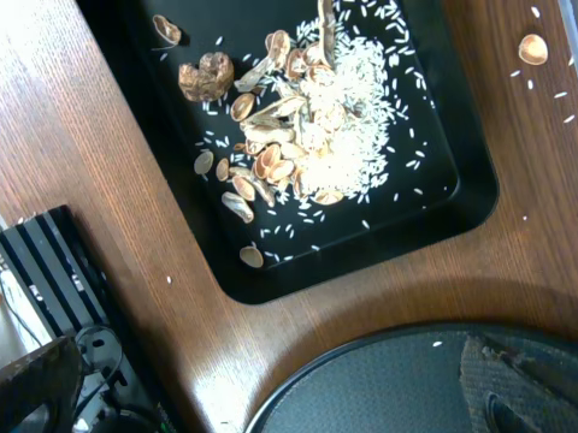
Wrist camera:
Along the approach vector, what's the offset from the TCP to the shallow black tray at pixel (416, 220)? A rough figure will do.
around 18 centimeters
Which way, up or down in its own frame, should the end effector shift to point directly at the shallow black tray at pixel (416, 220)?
down
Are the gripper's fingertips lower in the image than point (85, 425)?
no
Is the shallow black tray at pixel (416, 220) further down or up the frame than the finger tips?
up
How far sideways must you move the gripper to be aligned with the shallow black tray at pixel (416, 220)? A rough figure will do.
right: 10 centimeters
